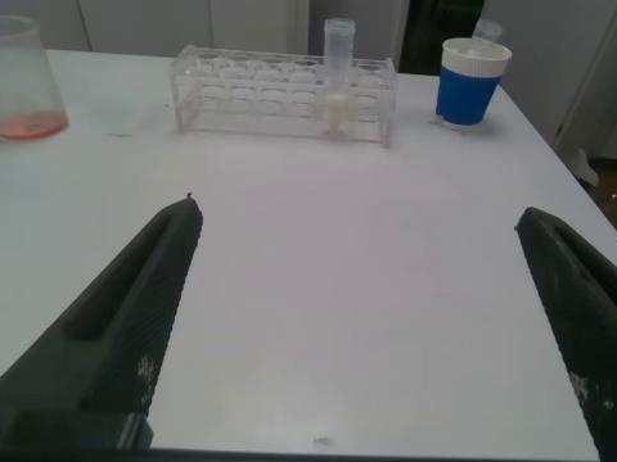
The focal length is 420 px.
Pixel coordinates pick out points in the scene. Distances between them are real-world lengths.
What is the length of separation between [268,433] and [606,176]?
6.645 feet

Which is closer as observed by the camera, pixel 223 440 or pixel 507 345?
pixel 223 440

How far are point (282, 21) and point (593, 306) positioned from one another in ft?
3.612

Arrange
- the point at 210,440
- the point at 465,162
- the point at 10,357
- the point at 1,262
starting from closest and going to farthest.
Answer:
the point at 210,440, the point at 10,357, the point at 1,262, the point at 465,162

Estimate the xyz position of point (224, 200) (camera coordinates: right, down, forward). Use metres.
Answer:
(-0.076, -0.027, 0.381)

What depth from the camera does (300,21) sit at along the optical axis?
1.042 m

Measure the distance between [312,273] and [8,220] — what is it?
0.257 meters

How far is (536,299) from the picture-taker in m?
0.298

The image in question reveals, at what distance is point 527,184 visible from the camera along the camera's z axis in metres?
0.419

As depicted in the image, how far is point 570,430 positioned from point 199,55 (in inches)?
18.94

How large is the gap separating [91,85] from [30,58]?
156 mm

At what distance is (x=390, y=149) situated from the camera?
1.522ft

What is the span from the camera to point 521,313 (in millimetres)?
289

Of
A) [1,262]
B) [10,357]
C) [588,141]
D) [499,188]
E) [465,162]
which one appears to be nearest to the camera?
[10,357]

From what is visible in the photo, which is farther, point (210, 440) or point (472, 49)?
point (472, 49)

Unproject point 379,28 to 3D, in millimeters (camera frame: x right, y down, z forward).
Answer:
(200, -564, 1156)

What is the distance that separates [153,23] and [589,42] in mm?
1404

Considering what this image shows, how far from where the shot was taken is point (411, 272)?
12.51 inches

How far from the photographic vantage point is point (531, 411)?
9.20 inches

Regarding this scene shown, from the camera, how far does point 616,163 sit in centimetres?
181.1

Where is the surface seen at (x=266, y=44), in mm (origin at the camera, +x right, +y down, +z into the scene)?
(-110, -499, 1119)

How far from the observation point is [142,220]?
0.356 m

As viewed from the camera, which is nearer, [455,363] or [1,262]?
[455,363]
